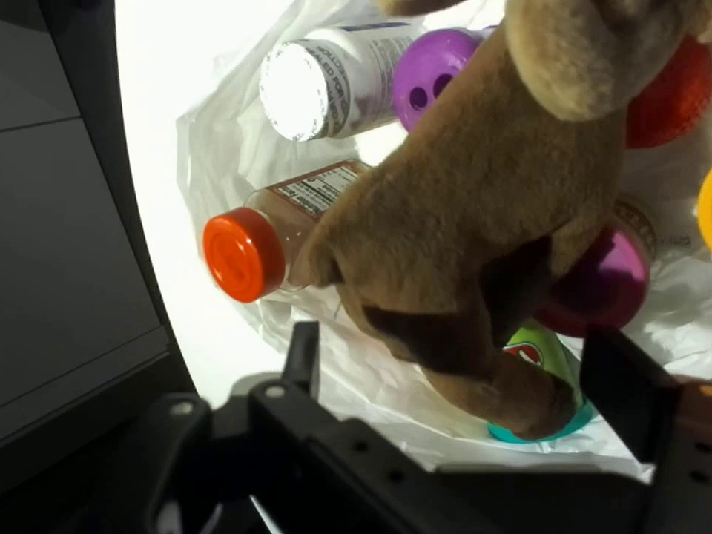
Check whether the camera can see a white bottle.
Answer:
yes
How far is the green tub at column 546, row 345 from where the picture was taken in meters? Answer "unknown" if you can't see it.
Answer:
about 0.257 meters
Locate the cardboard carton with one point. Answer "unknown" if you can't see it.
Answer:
unknown
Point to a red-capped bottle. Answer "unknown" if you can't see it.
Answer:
column 245, row 255
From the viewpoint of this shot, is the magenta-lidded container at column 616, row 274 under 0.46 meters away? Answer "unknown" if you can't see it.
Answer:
yes
